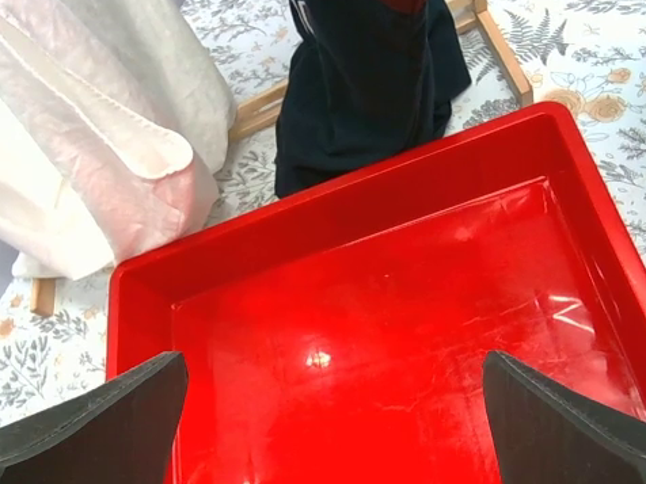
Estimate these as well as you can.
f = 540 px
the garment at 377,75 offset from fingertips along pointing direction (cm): 28.3
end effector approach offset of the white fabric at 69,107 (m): 0.251
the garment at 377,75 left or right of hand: right
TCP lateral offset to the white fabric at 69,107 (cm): 18.3 to the left
